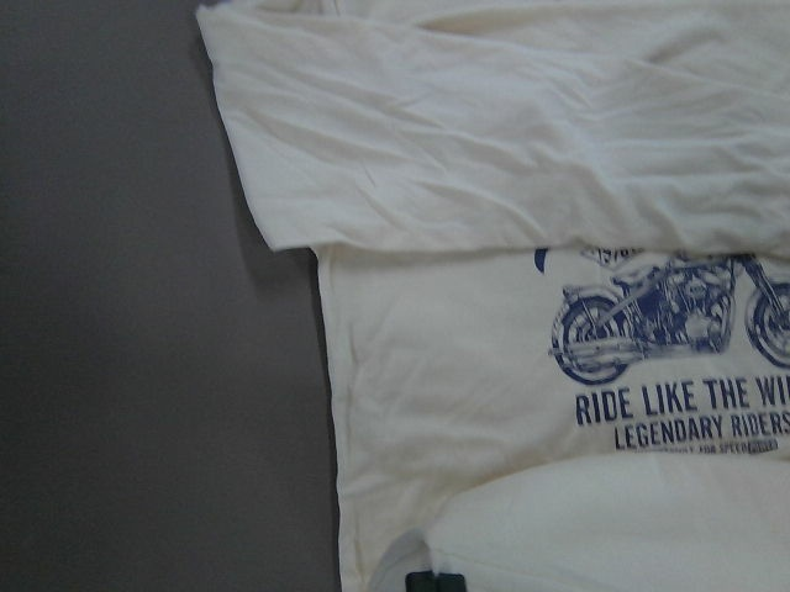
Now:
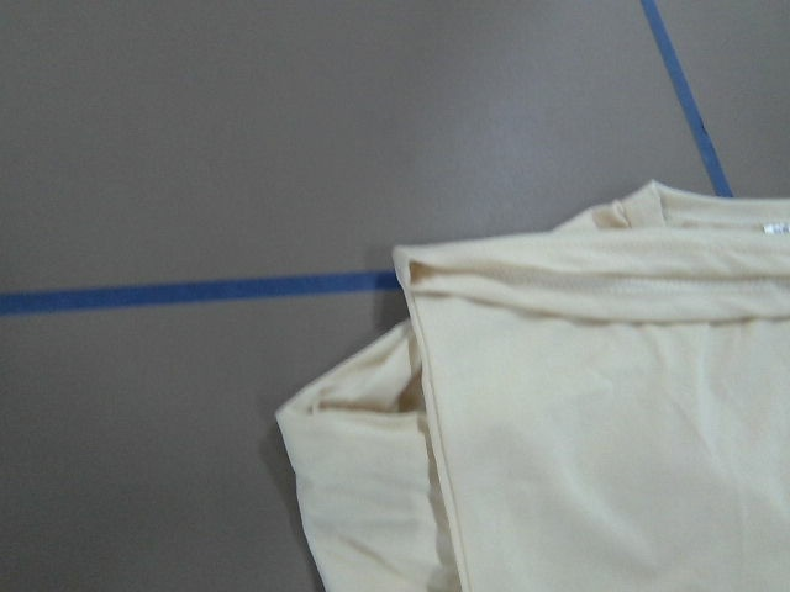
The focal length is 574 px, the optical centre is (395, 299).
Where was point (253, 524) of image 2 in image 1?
[183, 94]
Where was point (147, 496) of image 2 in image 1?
[110, 68]
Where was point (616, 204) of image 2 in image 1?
out of view
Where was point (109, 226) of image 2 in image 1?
out of view
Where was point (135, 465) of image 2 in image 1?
[101, 48]
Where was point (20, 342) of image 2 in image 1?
out of view
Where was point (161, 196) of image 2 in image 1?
out of view
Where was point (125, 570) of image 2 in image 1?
[96, 111]
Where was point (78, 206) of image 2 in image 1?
out of view
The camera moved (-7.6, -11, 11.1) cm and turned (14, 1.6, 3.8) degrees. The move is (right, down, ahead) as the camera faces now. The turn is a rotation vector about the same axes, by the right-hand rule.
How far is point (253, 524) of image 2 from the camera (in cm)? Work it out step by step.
Same point in image 1: (183, 94)
Lens distortion: small
With the camera's turn undone = (183, 94) rotated by (-14, -1.6, -3.8) degrees = (168, 255)
Shift in y = 255 − 524 = -269 px
Pixels from centre = 255 − 299 = -44 px
Depth = (focal length × move down − pixels from centre × move ahead) / shift = (574 × (-11) − (-44) × 11.1) / (-269) = (-6314 − (-488.4)) / (-269) = -5825.6 / (-269) = 21.7 cm
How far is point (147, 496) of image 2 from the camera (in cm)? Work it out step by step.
Same point in image 1: (110, 68)
Lens distortion: small
With the camera's turn undone = (110, 68) rotated by (-14, -1.6, -3.8) degrees = (98, 235)
Shift in y = 235 − 496 = -261 px
Pixels from centre = 235 − 299 = -64 px
Depth = (focal length × move down − pixels from centre × move ahead) / shift = (574 × (-11) − (-64) × 11.1) / (-261) = (-6314 − (-710.4)) / (-261) = -5603.6 / (-261) = 21.5 cm
